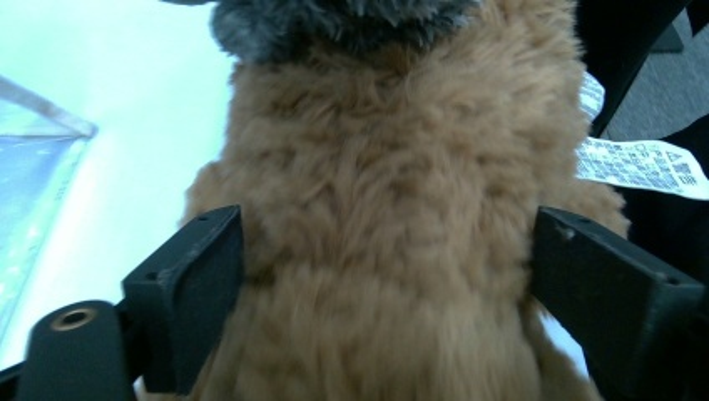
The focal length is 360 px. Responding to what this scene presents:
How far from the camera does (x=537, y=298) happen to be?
0.091 m

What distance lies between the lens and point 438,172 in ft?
0.320

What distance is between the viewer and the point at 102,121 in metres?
0.256

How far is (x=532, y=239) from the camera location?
0.095 metres

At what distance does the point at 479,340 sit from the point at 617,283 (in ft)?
0.101

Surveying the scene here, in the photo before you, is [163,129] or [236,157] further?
[163,129]

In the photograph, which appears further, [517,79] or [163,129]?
[163,129]

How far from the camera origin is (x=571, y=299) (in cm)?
8.0

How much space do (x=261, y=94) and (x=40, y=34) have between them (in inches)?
12.18

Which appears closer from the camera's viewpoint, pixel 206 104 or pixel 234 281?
pixel 234 281

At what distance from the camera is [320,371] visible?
82 millimetres

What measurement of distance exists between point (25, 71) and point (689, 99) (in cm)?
141.8

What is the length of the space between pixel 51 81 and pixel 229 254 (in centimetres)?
29.8

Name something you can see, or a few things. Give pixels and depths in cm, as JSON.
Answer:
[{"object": "label", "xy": [641, 166], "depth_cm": 15.8}]

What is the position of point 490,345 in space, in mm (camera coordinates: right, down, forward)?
(31, 33, 83)

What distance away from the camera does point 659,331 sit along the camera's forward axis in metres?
0.061

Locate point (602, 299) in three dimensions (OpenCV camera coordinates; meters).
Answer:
(0.049, 0.020, 0.071)

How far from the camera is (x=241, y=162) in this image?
0.370 ft
